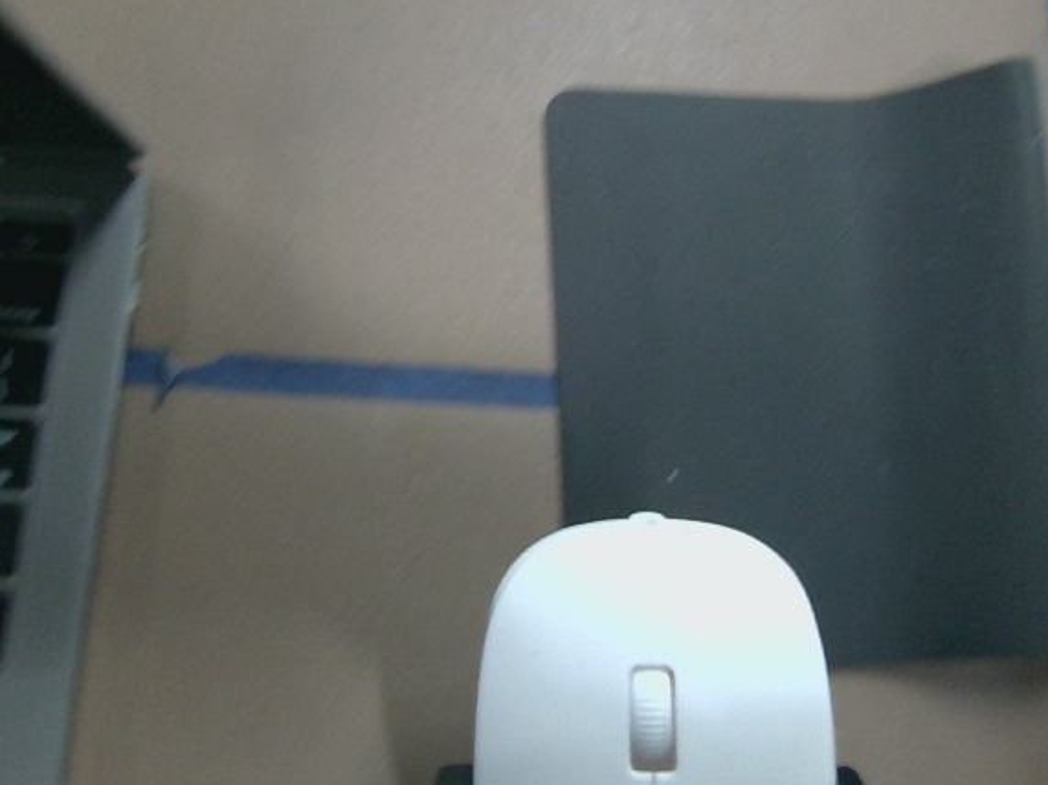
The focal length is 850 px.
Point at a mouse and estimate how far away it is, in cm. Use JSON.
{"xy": [643, 657], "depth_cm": 13.5}
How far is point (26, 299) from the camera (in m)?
0.206
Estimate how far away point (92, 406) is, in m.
0.204
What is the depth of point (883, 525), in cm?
23.2
